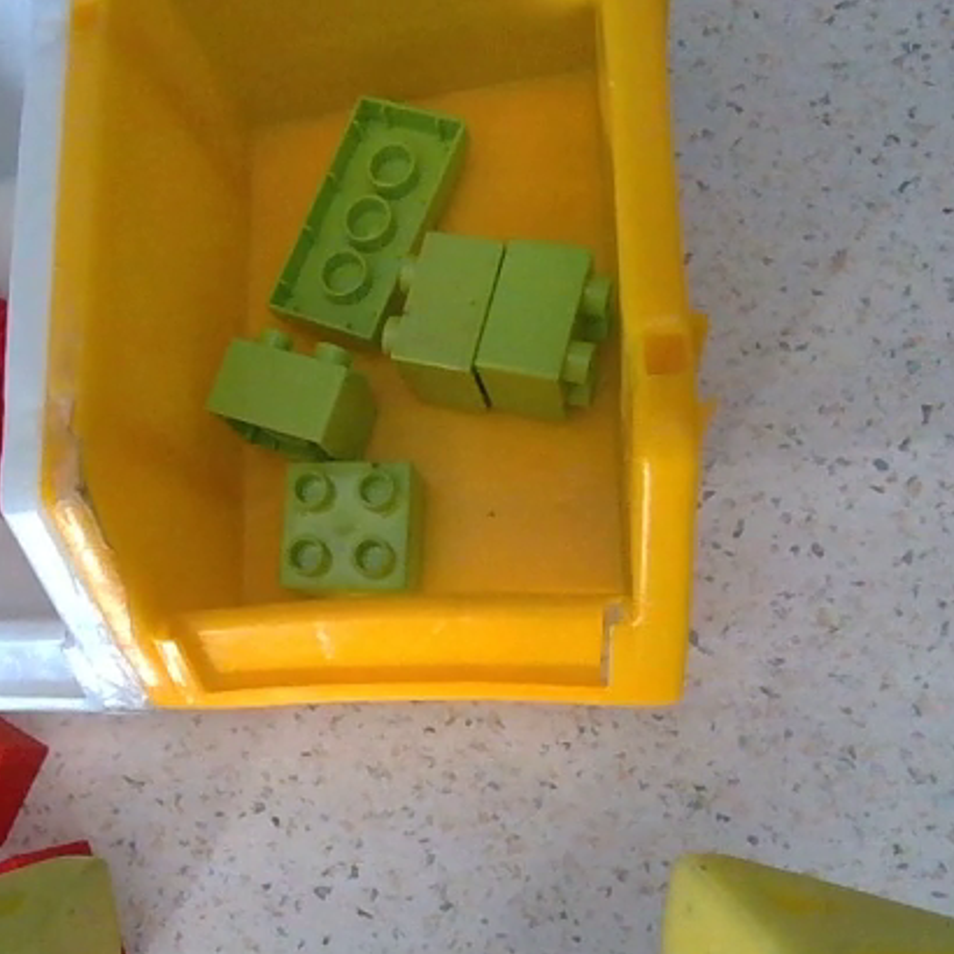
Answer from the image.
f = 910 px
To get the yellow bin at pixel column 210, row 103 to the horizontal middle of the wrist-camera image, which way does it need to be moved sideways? Right.
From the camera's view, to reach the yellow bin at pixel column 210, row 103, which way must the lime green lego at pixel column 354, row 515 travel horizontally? Left.
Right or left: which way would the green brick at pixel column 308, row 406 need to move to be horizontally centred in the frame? Right.
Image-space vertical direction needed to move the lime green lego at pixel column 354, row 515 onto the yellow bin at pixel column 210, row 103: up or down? Up.
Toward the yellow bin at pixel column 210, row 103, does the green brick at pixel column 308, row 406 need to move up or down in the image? Up.
